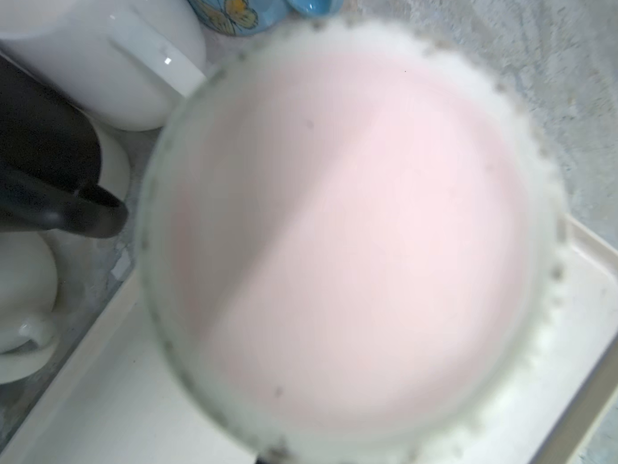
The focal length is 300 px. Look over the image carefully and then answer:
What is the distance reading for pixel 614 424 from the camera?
0.17 m

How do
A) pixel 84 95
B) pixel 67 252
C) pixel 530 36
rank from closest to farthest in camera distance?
pixel 84 95 < pixel 530 36 < pixel 67 252

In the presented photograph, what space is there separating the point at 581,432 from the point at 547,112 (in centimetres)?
18.3

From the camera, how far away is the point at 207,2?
0.18 metres

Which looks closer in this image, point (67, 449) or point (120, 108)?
point (120, 108)

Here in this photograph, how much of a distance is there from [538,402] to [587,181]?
13.3cm

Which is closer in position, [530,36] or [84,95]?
[84,95]

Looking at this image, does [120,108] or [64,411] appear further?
[64,411]

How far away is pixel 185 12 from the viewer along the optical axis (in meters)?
0.18

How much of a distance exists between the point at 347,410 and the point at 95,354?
0.672 ft

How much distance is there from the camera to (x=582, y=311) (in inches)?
6.98

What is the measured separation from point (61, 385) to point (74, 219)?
0.13m

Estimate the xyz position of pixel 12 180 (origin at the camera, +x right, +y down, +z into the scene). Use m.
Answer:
(-0.116, -0.019, 0.123)

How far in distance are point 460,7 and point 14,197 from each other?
0.871ft

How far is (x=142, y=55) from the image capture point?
0.457 feet

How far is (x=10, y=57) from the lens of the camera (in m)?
0.14

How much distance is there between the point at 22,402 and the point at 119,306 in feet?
0.31

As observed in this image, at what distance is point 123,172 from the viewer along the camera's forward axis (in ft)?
0.68

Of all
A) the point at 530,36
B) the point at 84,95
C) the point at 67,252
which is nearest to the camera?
the point at 84,95

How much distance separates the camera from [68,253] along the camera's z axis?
216 millimetres

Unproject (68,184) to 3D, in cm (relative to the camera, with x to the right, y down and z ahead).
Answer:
(-12.4, -2.3, 16.1)

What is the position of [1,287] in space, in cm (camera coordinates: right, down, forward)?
(-16.8, 2.8, 17.3)

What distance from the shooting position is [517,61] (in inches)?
7.62
